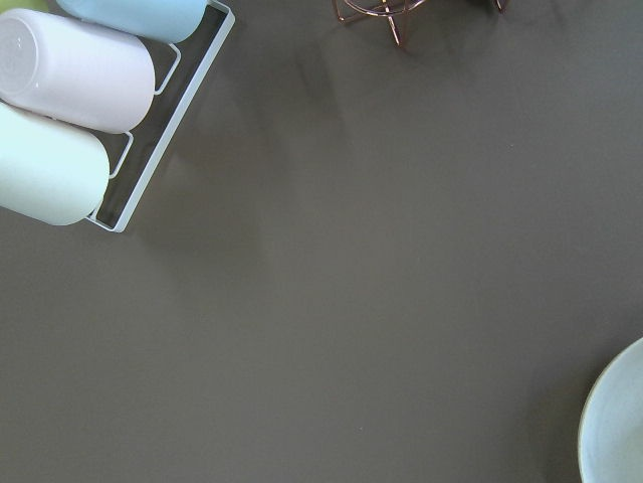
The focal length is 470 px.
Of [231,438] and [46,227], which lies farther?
[46,227]

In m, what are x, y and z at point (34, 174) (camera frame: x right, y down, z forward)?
(-0.189, -0.046, 0.307)

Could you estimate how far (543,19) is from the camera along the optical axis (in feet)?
1.30

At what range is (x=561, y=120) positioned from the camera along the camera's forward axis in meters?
0.39

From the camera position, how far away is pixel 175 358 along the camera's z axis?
41.0 centimetres

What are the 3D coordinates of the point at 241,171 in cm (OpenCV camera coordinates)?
(-7.2, -6.5, 41.6)

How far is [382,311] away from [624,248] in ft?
0.65

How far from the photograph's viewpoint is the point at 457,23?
40.4 centimetres

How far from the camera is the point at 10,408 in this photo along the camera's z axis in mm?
425

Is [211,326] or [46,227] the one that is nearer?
[211,326]

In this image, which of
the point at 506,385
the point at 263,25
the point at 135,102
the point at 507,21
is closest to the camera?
the point at 135,102

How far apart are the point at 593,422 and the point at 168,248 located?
1.227 ft

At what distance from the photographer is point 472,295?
383mm

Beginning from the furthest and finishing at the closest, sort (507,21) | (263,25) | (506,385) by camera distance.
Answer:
1. (263,25)
2. (507,21)
3. (506,385)

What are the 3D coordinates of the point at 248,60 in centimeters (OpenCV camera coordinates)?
(-6.7, -16.6, 42.4)

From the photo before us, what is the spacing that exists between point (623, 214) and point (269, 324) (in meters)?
0.30

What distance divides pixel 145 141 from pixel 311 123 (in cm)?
15.4

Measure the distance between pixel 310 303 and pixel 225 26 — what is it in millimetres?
262

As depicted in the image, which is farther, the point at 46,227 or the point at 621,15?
the point at 46,227

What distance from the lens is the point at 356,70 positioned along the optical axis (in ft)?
1.35

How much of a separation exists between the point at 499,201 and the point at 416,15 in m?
0.18

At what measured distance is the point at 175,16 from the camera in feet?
1.09

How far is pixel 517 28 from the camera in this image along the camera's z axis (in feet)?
1.30
